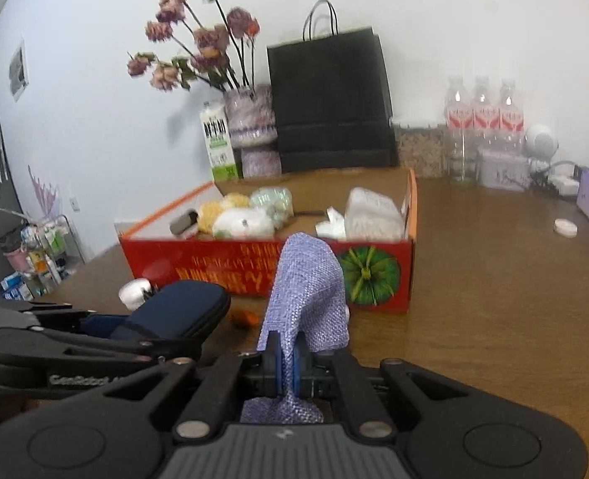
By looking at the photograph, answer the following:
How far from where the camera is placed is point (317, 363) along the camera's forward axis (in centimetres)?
9.9

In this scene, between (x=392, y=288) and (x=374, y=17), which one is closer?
(x=392, y=288)

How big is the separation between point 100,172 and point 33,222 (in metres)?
0.93

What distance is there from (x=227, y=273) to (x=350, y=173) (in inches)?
9.47

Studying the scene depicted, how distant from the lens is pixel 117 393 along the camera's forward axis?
0.06 metres

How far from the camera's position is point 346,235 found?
14.00 inches

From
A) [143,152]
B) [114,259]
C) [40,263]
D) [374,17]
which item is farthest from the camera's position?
[40,263]

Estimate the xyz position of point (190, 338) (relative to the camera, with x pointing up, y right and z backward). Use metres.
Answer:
(-0.061, -0.064, -0.177)

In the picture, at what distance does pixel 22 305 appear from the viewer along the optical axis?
0.15 meters

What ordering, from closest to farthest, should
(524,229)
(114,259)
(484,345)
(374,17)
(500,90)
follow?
1. (484,345)
2. (524,229)
3. (114,259)
4. (500,90)
5. (374,17)

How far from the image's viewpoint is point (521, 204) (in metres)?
0.43

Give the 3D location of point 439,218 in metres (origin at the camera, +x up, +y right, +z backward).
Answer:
(0.034, 0.211, -0.418)

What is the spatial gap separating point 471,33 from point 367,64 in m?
0.28

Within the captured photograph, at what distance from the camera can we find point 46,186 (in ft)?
4.92

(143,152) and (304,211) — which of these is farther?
(143,152)

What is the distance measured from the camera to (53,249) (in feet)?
4.49

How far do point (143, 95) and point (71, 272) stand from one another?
1.29 m

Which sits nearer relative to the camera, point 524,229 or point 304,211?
point 524,229

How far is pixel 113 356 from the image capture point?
112 millimetres

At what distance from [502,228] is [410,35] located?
1.603ft

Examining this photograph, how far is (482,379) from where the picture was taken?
0.565ft

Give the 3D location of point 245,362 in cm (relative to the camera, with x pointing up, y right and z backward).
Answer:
(-3.9, -1.6, -9.3)

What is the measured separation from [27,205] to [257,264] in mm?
2574
